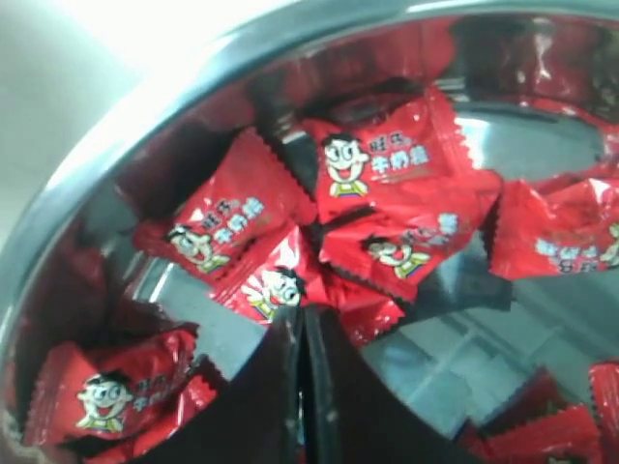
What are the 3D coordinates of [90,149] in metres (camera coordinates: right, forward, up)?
(-0.043, 0.095, 0.012)

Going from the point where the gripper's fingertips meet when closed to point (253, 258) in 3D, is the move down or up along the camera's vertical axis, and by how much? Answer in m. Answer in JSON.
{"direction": "up", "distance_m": 0.021}

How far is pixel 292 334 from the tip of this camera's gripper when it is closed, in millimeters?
24

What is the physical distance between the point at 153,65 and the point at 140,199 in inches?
1.59

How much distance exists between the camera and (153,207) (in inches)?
4.54

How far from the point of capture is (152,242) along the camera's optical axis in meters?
0.117

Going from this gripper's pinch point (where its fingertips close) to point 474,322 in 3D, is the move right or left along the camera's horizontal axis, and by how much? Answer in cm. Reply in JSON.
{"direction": "right", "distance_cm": 4.6}

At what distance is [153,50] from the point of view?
0.128 metres

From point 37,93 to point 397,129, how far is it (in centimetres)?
9.8

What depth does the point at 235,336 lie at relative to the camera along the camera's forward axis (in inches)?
5.28

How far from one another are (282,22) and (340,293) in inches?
2.47

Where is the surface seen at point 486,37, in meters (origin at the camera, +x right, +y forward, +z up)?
(0.036, 0.096, 0.035)

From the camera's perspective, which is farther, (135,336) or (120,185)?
(135,336)

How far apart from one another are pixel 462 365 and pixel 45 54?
14.3cm

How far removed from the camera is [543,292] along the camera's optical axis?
13.0cm

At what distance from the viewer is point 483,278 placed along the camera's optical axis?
0.424ft

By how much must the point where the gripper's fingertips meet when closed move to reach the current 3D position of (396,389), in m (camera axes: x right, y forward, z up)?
(0.026, 0.016, -0.018)

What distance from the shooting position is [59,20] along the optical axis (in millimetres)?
128

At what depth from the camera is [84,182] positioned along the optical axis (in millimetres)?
95

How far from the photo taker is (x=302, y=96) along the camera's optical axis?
0.107 metres

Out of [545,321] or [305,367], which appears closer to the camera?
[305,367]

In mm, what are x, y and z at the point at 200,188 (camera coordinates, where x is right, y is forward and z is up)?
(-26, 115, 6)

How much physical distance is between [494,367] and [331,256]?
6.1 cm

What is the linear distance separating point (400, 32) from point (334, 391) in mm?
66

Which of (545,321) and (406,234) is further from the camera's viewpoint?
(545,321)
